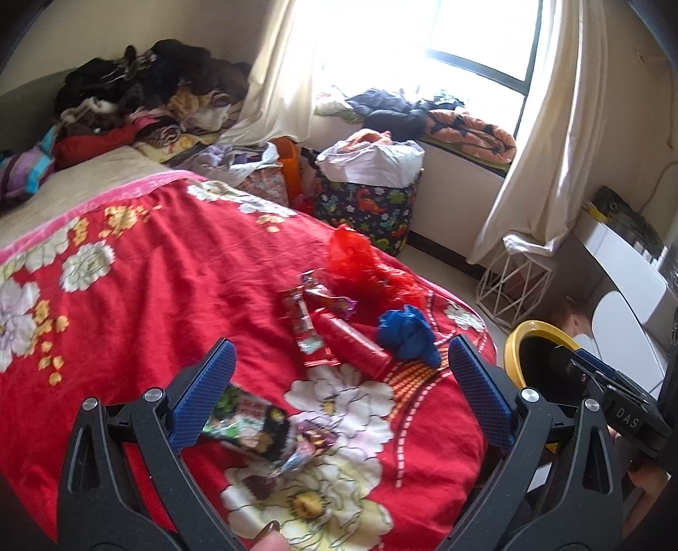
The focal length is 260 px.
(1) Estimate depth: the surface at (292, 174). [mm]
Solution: About 1501 mm.
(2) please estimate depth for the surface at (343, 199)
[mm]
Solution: About 1170 mm.
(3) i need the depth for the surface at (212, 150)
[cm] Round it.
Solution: About 115 cm.
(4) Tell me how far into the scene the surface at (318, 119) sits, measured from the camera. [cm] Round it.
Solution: About 151 cm.
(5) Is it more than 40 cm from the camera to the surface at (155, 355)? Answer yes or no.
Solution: No.
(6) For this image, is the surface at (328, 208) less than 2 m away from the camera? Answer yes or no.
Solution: Yes.
